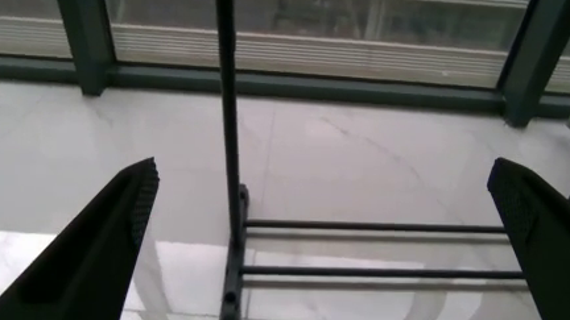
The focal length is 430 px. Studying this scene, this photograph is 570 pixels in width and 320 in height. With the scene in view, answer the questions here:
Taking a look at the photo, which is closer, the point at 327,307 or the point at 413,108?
the point at 327,307

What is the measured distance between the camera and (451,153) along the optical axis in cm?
132.8

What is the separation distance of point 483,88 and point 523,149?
0.299 meters

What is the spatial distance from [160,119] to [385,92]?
30.09 inches

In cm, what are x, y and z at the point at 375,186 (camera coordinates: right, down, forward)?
(24.7, 7.4, 118.2)

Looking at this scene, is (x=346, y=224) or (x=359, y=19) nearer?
(x=346, y=224)

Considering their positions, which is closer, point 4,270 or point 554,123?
point 4,270

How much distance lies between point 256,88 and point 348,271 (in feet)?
2.688

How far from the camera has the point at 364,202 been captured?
1125 millimetres

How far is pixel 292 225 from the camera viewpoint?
3.293 ft

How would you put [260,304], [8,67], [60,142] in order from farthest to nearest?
[8,67] > [60,142] > [260,304]

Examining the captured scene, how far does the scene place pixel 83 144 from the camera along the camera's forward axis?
4.046 ft

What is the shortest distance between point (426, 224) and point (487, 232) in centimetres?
14.1

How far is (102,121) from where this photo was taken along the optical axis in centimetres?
133.3

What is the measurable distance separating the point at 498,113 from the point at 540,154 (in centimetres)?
23.9

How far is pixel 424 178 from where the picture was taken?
4.013 ft

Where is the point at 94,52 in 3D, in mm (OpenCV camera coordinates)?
(-615, -347, 1397)

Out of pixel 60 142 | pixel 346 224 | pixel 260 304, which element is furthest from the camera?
pixel 60 142

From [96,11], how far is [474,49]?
126.3cm

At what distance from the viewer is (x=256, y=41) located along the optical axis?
1509 millimetres

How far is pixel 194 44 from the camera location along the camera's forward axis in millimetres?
1524

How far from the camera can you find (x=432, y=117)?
4.887 ft

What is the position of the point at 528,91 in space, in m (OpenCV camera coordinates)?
(0.802, -0.226, 1.426)
